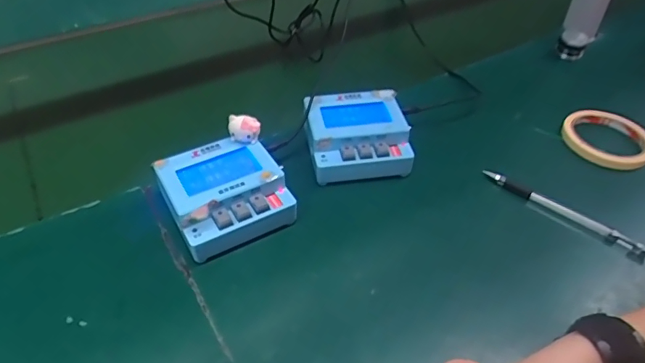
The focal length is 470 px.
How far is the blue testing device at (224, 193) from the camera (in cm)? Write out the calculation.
Opposite edges: (172, 215), (282, 167)
Actual size ~ 11.3 cm
Size in pixels = sqrt((282 - 172)**2 + (215 - 167)**2) = 120 px
Distance from the camera = focal length * actual size / size in pixels = 470 * 11.3 / 120 = 44.3 cm
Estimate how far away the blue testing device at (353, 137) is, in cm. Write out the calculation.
Opposite edges: (305, 128), (411, 128)
Actual size ~ 11.3 cm
Size in pixels = 411 - 305 = 106 px
Distance from the camera = focal length * actual size / size in pixels = 470 * 11.3 / 106 = 50.1 cm
